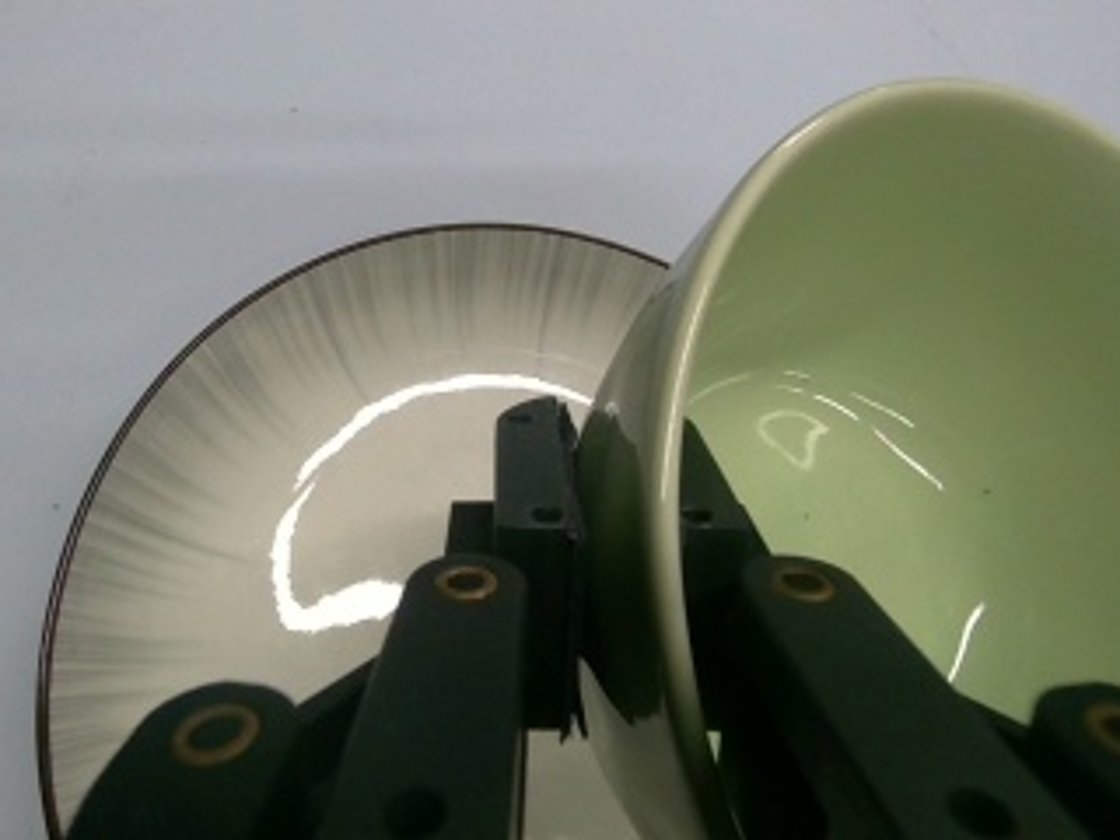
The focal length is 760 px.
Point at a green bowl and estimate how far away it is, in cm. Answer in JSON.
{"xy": [939, 337], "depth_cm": 12.5}
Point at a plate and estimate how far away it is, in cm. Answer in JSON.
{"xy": [295, 453], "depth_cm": 16.6}
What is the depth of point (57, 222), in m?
0.182
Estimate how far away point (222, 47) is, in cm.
21.6
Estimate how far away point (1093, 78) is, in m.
0.342
